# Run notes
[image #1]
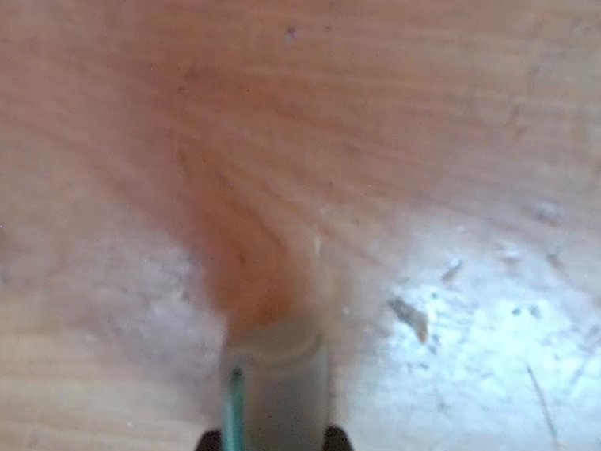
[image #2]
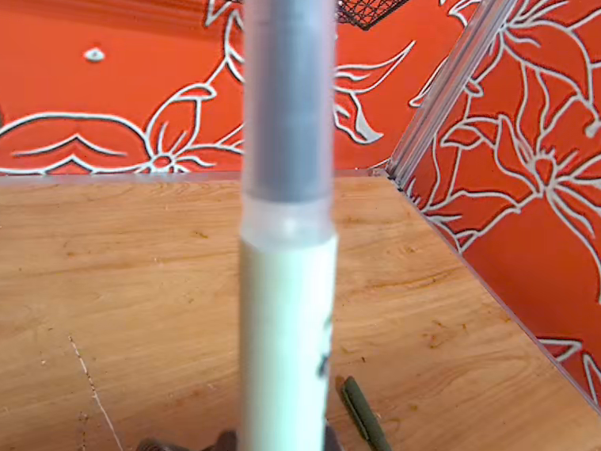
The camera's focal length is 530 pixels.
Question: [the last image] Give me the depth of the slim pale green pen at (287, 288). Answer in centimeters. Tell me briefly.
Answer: I'd say 6.2 centimetres.

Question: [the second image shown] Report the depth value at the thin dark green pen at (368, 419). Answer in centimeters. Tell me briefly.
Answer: 52.2 centimetres from the camera.

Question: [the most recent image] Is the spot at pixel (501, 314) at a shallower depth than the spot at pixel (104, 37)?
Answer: No

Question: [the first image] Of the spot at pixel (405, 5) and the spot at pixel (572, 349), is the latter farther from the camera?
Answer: Yes

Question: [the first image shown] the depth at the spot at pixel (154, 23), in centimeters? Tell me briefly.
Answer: Its depth is about 7.2 centimetres.

